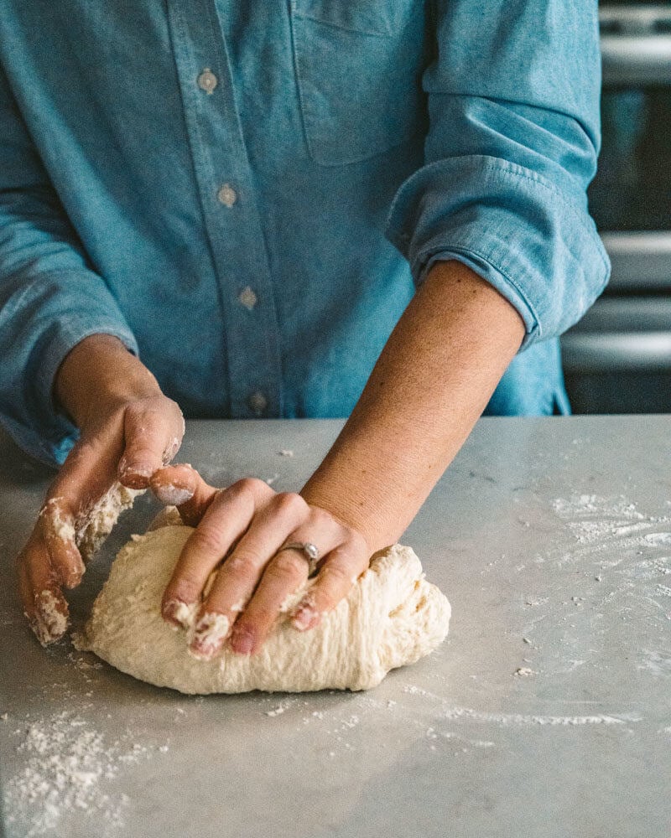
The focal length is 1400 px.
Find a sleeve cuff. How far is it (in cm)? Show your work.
Location: (505, 235)
Edge pixels: (403, 185), (604, 286)
Span in the image = √((604 - 403)² + (286 - 185)²) = 225 px
Physical span ≈ 13.3 cm
Depth = focal length × physical span / span in the image = 1400 × 13.3 / 225 = 82.8 cm
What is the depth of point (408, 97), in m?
0.929
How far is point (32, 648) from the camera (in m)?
0.751
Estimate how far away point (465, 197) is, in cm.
82.3
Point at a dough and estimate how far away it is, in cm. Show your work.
Location: (289, 654)
Edge pixels: (85, 626), (445, 631)
Span in the image = √((445 - 85)² + (631 - 626)²) = 360 px
Physical span ≈ 18.6 cm
Depth = focal length × physical span / span in the image = 1400 × 18.6 / 360 = 72.3 cm
